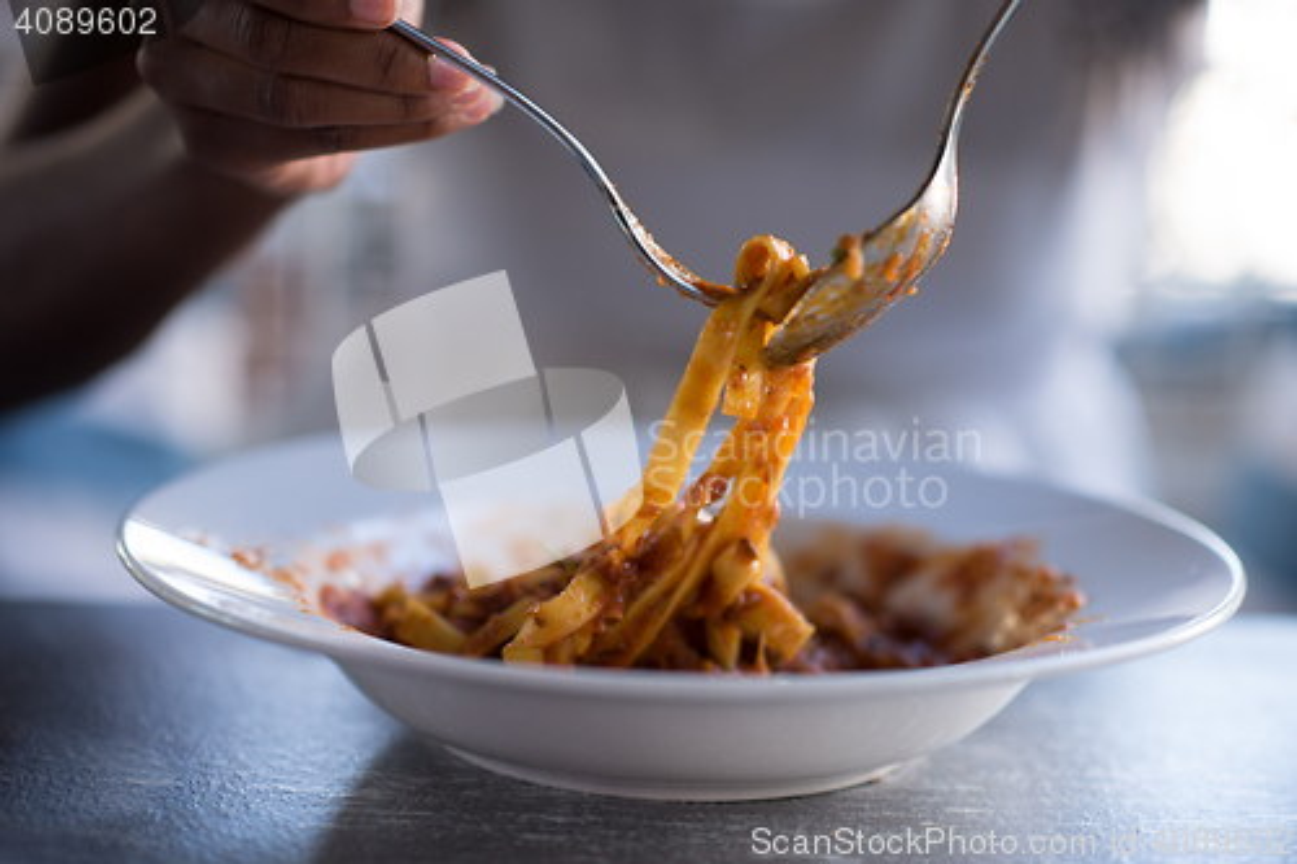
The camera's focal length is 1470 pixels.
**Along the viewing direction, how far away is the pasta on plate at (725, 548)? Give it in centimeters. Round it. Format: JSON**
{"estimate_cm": 39}

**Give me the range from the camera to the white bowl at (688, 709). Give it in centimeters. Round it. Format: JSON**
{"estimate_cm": 31}

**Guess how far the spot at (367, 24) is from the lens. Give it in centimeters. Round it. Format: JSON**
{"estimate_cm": 39}

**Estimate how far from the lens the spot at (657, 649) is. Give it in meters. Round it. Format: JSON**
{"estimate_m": 0.39}

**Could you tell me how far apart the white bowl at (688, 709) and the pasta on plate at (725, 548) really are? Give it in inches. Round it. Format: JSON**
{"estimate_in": 3}

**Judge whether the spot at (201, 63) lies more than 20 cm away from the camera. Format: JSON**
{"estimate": true}

